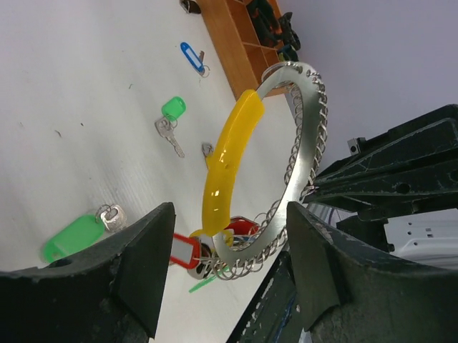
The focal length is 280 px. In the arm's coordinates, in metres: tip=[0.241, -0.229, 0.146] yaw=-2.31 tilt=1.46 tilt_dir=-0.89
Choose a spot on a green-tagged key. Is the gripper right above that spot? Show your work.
Green-tagged key: at (83, 232)
Going straight down, the gripper lands at: (227, 207)
Error right in the picture ~ -0.013 m
Error up in the picture ~ 0.008 m (measured in the arm's xy plane; from this camera angle, the point appears below the landing spot)
Picture right, in the arm's axes = (cos(yaw), sin(yaw)) = (cos(-2.31), sin(-2.31)) = (-0.674, -0.739)
Picture up, in the arm's axes = (-sin(yaw), cos(yaw)) = (0.739, -0.674)
Move = error right * picture right + error up * picture up = -0.013 * (-0.674, -0.739) + 0.008 * (0.739, -0.674) = (0.015, 0.004) m
Target = tip + move = (0.241, -0.229) + (0.015, 0.004) = (0.256, -0.225) m
Length of the move = sqrt(0.015**2 + 0.004**2) = 0.016 m
Lined up (within 0.02 m)? 0.016 < 0.02, so yes
